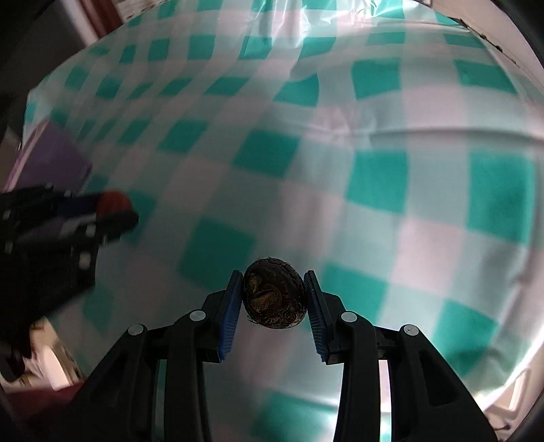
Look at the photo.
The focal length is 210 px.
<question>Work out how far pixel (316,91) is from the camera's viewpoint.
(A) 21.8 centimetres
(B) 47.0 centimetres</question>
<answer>A</answer>
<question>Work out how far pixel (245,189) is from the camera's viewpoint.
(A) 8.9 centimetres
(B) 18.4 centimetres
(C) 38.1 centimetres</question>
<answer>B</answer>
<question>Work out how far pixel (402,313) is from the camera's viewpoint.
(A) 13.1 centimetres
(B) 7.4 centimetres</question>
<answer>A</answer>
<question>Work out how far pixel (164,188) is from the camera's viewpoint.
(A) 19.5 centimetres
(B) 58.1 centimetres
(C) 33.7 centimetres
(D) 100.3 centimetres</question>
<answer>A</answer>
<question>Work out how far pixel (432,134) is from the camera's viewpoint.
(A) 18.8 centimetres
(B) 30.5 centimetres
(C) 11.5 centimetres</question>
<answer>C</answer>
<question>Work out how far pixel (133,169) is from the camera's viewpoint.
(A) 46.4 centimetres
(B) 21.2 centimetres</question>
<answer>B</answer>
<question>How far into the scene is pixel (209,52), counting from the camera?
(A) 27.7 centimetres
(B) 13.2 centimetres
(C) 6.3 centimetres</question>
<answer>A</answer>
